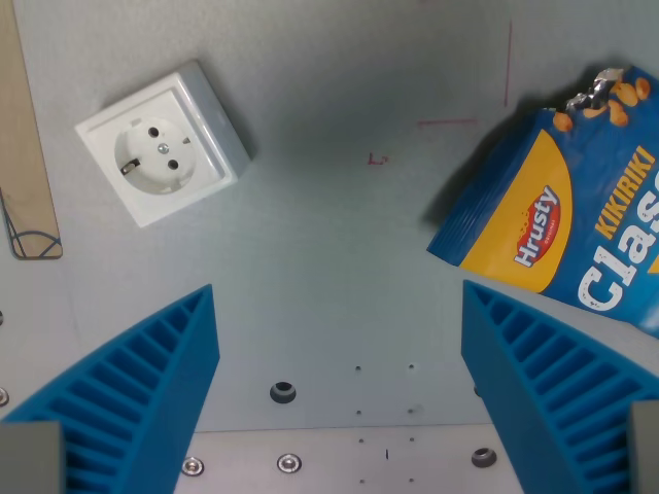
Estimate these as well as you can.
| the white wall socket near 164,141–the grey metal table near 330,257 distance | 12 cm |
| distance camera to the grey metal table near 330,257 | 39 cm |
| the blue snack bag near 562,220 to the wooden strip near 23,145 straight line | 31 cm |
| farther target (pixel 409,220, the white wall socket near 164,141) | pixel 409,220 |
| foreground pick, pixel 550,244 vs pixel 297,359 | pixel 550,244 |
